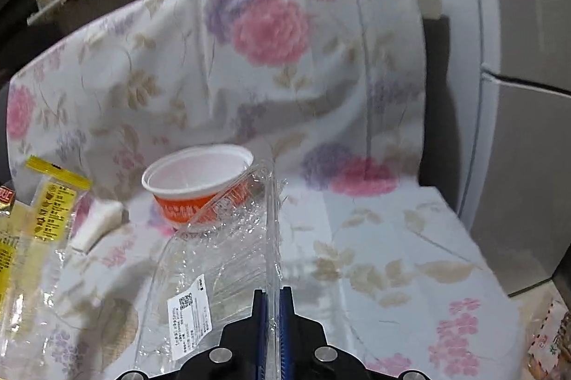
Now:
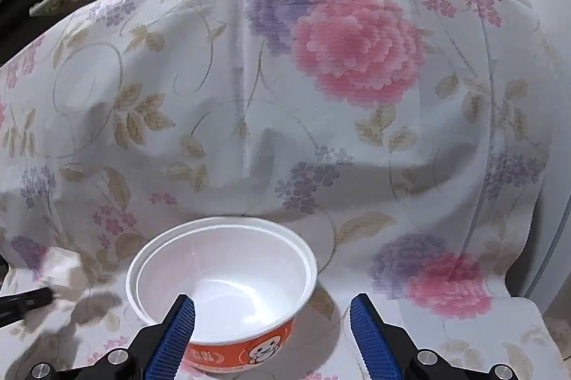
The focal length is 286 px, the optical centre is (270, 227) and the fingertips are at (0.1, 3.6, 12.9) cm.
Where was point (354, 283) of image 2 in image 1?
[292, 184]
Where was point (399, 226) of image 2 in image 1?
[312, 139]
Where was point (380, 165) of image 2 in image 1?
[290, 101]
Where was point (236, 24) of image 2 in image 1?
[198, 28]
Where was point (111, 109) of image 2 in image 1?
[125, 87]
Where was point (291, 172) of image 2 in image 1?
[237, 112]
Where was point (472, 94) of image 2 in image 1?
[348, 48]
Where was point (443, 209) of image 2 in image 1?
[340, 124]
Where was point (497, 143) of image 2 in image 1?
[372, 75]
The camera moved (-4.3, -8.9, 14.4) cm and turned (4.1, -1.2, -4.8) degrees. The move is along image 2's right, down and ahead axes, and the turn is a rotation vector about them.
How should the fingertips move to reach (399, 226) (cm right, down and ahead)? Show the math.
In image 1: (312, 139)
Lens distortion: too large to triangulate
Depth ≈ 24.7 cm
Right of the camera ≈ 11.9 cm
Down from the camera ≈ -0.1 cm
From the fingertips = (right, down, depth) − fingertips = (11.9, -0.1, 24.7) − (0.1, 3.6, 12.9) = (11.8, -3.7, 11.8) cm
Between the fingers? no
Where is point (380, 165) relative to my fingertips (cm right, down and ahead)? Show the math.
In image 1: (290, 101)
Lens distortion: small
With the camera's turn undone = (290, 101) rotated by (-4.1, 1.2, 4.8) degrees = (305, 127)
Disparity in x = 305 − 380 = -75 px
Pixels from centre = 305 − 270 = 35 px
Depth = (focal length × move right − pixels from centre × move ahead) / disparity = (286 × (-4.3) − 35 × 14.4) / (-75) = (-1229.8 − 504) / (-75) = -1733.8 / (-75) = 23.1 cm
Right of the camera ≈ 9.5 cm
Down from the camera ≈ -5.4 cm
From the fingertips = (right, down, depth) − fingertips = (9.5, -5.4, 23.1) − (0.1, 3.6, 12.9) = (9.4, -9.0, 10.2) cm
Between the fingers? no
